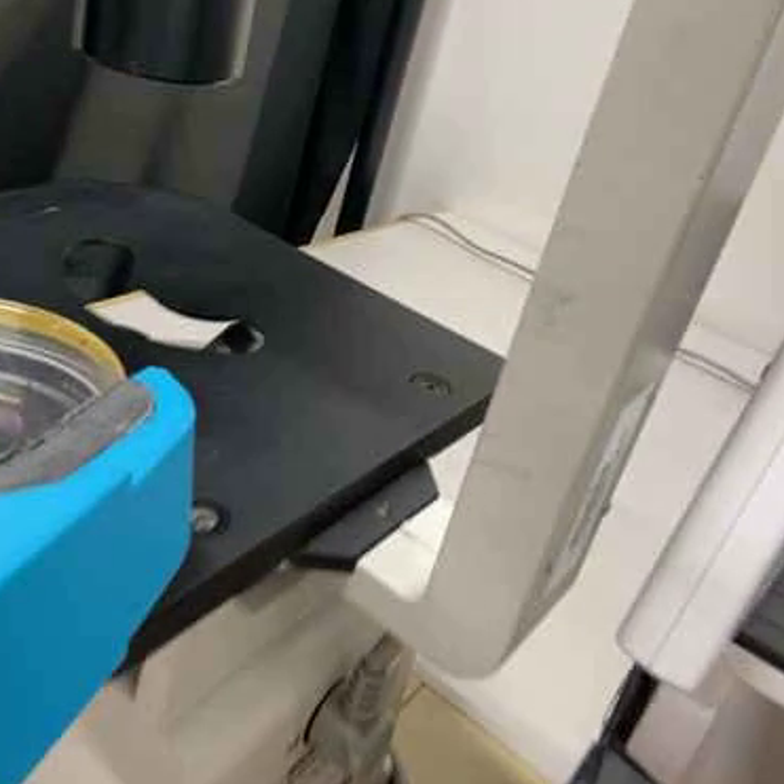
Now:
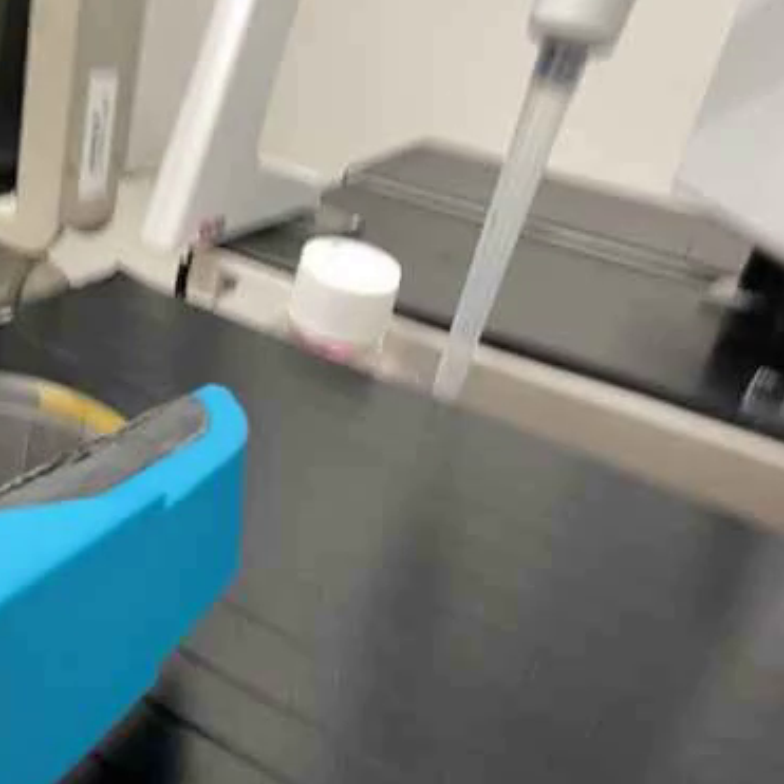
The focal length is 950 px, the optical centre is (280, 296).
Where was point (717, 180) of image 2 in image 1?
out of view
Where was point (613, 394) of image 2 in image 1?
out of view
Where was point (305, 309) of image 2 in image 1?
out of view
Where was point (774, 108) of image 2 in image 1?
out of view
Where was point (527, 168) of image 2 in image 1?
out of view
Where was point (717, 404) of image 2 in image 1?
out of view
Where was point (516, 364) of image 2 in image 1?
out of view
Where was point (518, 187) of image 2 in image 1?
out of view
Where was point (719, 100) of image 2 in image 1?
out of view
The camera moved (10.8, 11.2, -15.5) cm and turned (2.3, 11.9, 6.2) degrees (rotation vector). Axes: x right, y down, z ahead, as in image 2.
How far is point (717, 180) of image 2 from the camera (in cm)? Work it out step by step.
Same point in image 1: out of view, so can't triangulate
Estimated depth ≈ 56.2 cm
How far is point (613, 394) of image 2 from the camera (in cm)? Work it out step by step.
Same point in image 1: out of view, so can't triangulate
Estimated depth ≈ 38.0 cm
